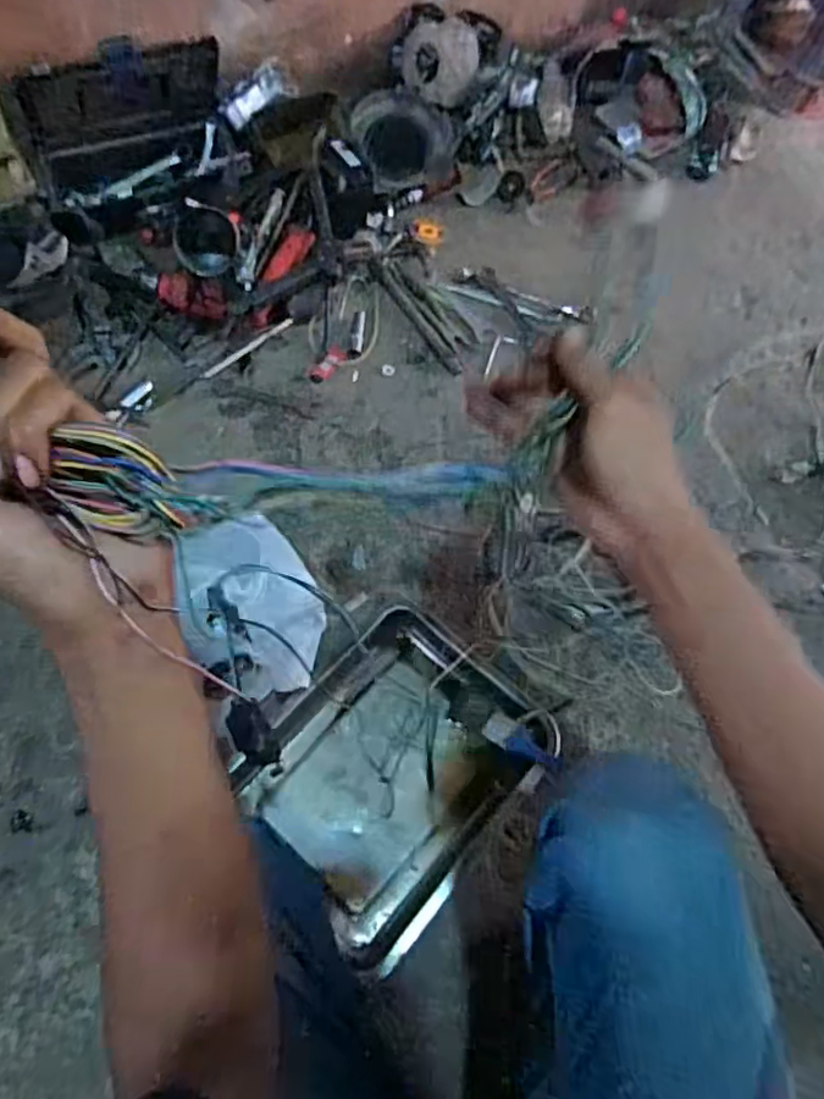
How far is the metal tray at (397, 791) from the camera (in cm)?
82.4
